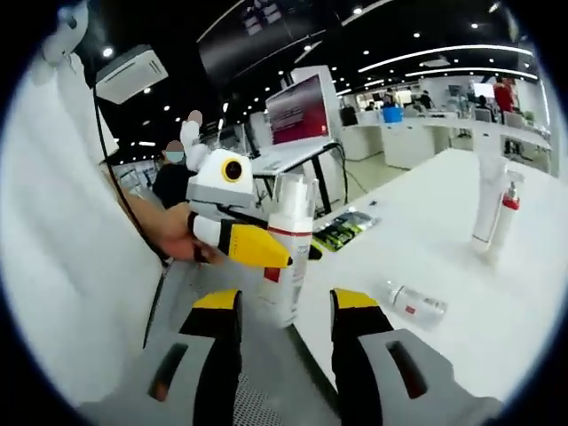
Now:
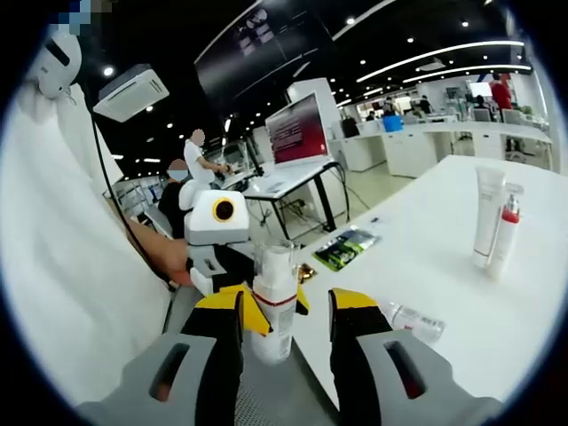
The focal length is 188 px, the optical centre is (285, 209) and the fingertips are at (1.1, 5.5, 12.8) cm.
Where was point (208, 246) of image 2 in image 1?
[213, 204]
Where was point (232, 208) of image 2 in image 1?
[241, 169]
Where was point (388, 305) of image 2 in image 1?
[388, 285]
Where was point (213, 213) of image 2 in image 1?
[222, 171]
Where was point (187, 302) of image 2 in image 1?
[181, 277]
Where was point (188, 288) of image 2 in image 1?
[182, 263]
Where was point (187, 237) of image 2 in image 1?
[192, 195]
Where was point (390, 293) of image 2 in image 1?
[390, 272]
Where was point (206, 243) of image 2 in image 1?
[212, 201]
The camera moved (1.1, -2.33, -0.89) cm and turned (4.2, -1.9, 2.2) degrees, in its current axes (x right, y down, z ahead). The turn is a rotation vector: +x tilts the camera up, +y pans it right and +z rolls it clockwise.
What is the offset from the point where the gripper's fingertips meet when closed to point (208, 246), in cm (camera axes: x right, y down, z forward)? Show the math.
In image 1: (213, 204)
Lens distortion: too large to triangulate
Depth by eye ≈ 20.1 cm
Right of the camera ≈ -9.0 cm
Down from the camera ≈ 4.2 cm
Offset = (right, down, depth) - fingertips = (-9.0, 4.2, 20.1) - (1.1, 5.5, 12.8) = (-10.1, -1.3, 7.3) cm
Between the fingers? no
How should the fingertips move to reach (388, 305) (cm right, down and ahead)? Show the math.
In image 1: (388, 285)
Lens distortion: too large to triangulate
Depth by eye ≈ 24.2 cm
Right of the camera ≈ 16.6 cm
Down from the camera ≈ 15.6 cm
Offset = (right, down, depth) - fingertips = (16.6, 15.6, 24.2) - (1.1, 5.5, 12.8) = (15.5, 10.1, 11.4) cm
Between the fingers? no
